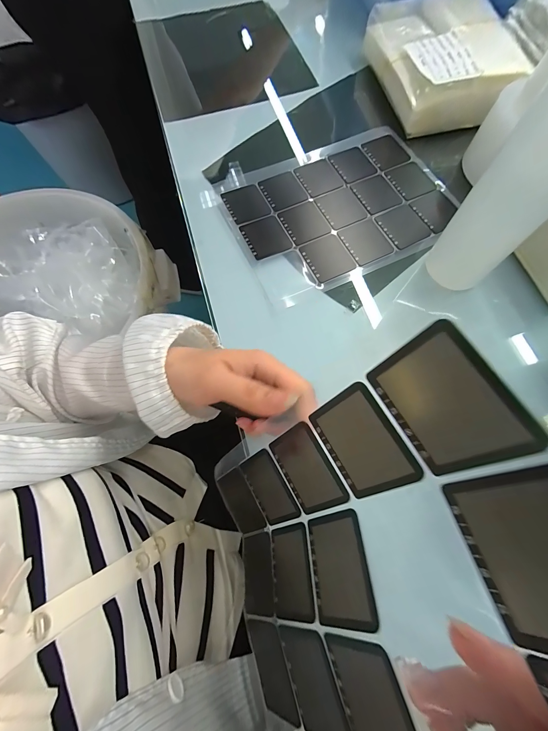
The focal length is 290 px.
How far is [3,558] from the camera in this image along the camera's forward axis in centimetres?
17.1

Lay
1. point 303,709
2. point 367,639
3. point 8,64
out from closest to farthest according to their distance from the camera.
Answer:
1. point 367,639
2. point 303,709
3. point 8,64

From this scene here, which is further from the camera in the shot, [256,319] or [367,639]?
[256,319]

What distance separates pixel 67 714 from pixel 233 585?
0.595ft

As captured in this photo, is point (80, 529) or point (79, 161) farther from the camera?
point (79, 161)

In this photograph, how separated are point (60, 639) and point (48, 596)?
2.6 cm

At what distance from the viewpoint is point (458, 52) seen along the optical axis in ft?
1.199

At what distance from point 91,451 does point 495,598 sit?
0.290 meters

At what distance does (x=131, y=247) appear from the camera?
65.9 cm

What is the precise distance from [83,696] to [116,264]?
678 mm

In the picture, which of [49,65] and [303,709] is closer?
[303,709]

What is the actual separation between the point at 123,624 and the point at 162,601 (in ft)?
0.225

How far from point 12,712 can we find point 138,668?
0.077m

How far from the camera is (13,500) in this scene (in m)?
0.193

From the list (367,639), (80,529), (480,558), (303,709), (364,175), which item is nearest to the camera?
(480,558)

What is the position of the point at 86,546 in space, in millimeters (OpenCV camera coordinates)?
(-141, 137, 216)

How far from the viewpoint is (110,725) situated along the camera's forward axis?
17.1cm

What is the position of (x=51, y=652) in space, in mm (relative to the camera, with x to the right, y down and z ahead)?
(-137, 177, 176)

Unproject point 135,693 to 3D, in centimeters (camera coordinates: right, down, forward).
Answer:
(-9.3, 22.0, 19.2)

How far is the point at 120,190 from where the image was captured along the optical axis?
129.5 cm

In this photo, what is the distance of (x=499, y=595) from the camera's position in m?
0.108

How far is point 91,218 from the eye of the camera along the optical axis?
653 mm

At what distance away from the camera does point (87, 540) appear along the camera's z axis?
0.219 meters
